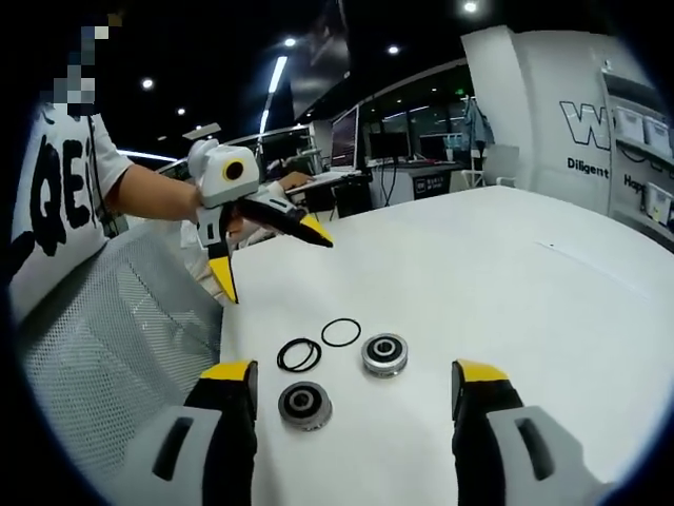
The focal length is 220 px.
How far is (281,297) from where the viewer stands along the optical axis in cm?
31.6

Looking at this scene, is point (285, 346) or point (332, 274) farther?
point (332, 274)

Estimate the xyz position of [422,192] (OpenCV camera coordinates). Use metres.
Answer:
(0.757, -0.654, 2.047)

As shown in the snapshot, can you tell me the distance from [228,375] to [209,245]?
150 mm

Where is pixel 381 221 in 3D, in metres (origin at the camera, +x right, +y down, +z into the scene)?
(0.092, -0.095, 0.566)

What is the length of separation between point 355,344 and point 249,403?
132mm

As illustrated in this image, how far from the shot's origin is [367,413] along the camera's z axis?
0.144 metres

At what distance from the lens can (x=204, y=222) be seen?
22.0 centimetres

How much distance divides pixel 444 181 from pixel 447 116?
1717 mm

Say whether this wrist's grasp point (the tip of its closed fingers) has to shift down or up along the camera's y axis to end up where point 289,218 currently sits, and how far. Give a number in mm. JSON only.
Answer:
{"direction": "up", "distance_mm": 109}

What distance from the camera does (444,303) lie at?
249mm

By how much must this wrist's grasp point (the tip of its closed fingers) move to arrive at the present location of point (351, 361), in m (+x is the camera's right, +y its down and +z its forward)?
(0.001, 0.037, 0.073)

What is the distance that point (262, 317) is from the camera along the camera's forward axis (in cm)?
27.9

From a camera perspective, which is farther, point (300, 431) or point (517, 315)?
point (517, 315)

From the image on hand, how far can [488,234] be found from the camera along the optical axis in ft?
1.324

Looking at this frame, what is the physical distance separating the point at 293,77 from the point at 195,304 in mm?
1014

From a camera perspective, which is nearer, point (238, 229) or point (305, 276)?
point (238, 229)

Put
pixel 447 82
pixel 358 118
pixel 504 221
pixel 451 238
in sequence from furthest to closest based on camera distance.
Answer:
pixel 447 82
pixel 358 118
pixel 504 221
pixel 451 238

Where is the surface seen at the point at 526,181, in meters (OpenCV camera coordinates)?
(1.720, -0.734, 1.519)

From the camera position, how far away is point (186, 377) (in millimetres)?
163

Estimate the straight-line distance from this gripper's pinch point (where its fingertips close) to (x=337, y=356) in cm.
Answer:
8.8

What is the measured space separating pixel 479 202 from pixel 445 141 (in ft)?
6.852

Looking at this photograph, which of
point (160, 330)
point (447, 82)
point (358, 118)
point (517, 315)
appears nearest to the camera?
point (160, 330)

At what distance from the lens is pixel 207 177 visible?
0.656ft

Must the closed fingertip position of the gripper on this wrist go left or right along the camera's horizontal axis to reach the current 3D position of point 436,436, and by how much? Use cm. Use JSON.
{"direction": "right", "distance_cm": 6.2}

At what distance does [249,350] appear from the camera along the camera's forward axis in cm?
22.4

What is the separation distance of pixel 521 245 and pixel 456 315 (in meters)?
0.264
